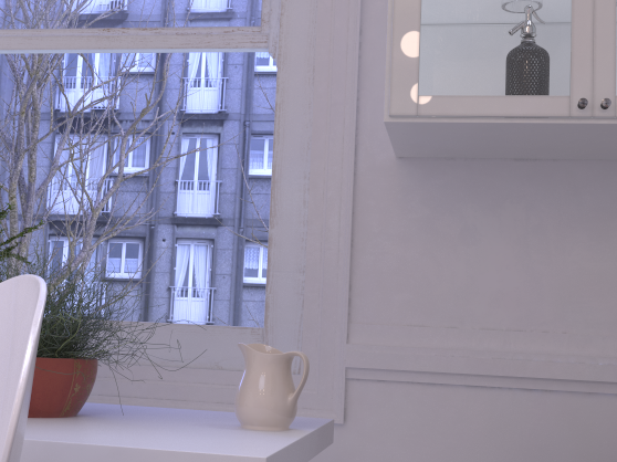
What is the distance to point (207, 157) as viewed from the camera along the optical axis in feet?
19.6

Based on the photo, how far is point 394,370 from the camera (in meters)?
2.33

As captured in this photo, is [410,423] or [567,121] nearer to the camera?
[567,121]

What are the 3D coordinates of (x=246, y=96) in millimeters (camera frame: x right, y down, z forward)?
(-383, -822, 5979)

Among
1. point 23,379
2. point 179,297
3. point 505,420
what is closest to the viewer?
point 23,379

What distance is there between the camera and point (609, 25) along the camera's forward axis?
1967 millimetres

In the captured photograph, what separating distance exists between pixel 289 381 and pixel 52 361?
0.42 metres

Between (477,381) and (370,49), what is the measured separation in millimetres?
850

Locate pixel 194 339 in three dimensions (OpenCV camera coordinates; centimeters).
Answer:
(-29, 27, 246)

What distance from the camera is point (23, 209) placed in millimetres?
4380

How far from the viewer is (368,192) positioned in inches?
94.6

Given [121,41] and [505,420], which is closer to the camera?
[505,420]

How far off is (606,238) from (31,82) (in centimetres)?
261

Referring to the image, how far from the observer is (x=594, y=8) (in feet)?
6.48

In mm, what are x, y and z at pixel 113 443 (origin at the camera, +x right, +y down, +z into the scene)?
(-282, 308, 1412)

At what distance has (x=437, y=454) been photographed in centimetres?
231

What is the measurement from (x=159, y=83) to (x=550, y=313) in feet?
13.8

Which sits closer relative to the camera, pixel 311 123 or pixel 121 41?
pixel 311 123

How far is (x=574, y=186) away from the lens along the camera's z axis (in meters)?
2.33

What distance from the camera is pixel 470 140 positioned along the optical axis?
217 centimetres

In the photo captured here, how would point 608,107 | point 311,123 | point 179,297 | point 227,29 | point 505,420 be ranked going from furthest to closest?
point 179,297 → point 227,29 → point 311,123 → point 505,420 → point 608,107

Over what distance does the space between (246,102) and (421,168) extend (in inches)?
146

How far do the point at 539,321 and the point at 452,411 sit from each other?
0.29m
